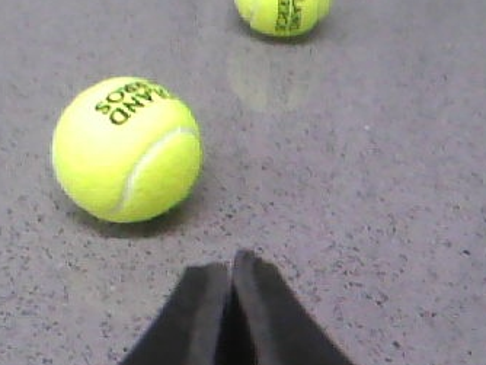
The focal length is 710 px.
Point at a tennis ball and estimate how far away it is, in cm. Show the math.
Position in the image: (125, 149)
Edge pixels: (51, 149), (202, 149)
Size in the image = 202 − 51 = 151 px
Physical size ≈ 6.9 cm
Distance from the camera = focal length × physical size ÷ size in the image = 710 × 6.9 ÷ 151 = 32.4 cm
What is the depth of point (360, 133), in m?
0.421
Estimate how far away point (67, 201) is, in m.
0.356
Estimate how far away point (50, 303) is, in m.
0.302
